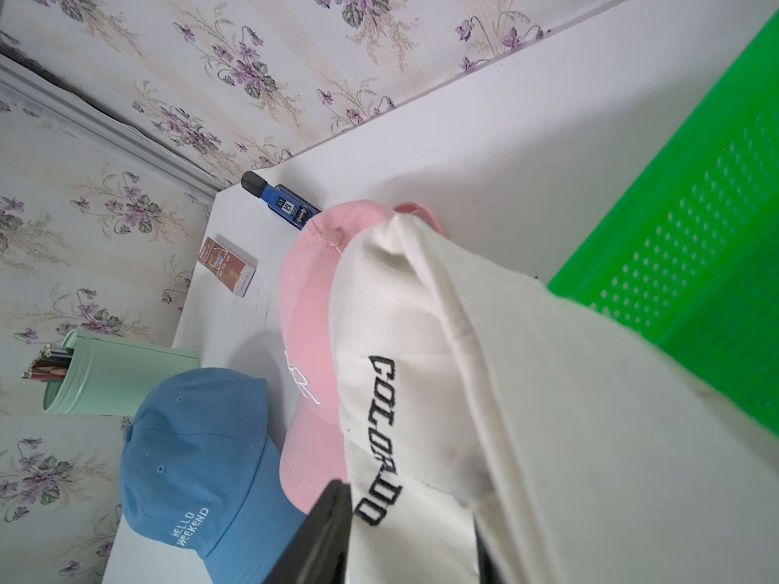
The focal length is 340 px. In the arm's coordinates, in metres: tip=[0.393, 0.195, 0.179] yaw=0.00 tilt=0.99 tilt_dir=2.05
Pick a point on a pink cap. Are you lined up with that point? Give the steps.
Pink cap: at (312, 456)
Going straight down, the gripper lands at: (558, 469)
Gap right in the picture ≈ -0.200 m
Gap up in the picture ≈ 0.005 m
Picture right, in the arm's axes = (cos(yaw), sin(yaw)) = (cos(0.00), sin(0.00)) = (1.000, 0.000)
Picture up, in the arm's axes = (-sin(yaw), cos(yaw)) = (0.000, 1.000)
Move = gap right × picture right + gap up × picture up = -0.200 × (1.000, 0.000) + 0.005 × (0.000, 1.000) = (-0.200, 0.005) m
Target = tip + move = (0.393, 0.195) + (-0.200, 0.005) = (0.193, 0.200) m
Distance to move = √((-0.200)² + 0.005²) = 0.200 m
Lined up (within 0.02 m)? 0.200 ≥ 0.02, so no
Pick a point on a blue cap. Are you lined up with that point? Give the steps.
Blue cap: at (204, 500)
Going straight down, the gripper lands at: (558, 469)
Gap right in the picture ≈ -0.312 m
Gap up in the picture ≈ -0.034 m
Picture right, in the arm's axes = (cos(yaw), sin(yaw)) = (cos(0.00), sin(0.00)) = (1.000, 0.000)
Picture up, in the arm's axes = (-sin(yaw), cos(yaw)) = (0.000, 1.000)
Move = gap right × picture right + gap up × picture up = -0.312 × (1.000, 0.000) + (-0.034) × (0.000, 1.000) = (-0.312, -0.034) m
Target = tip + move = (0.393, 0.195) + (-0.312, -0.034) = (0.081, 0.161) m
Distance to move = √((-0.312)² + (-0.034)²) = 0.314 m
Lined up (within 0.02 m)? 0.314 ≥ 0.02, so no
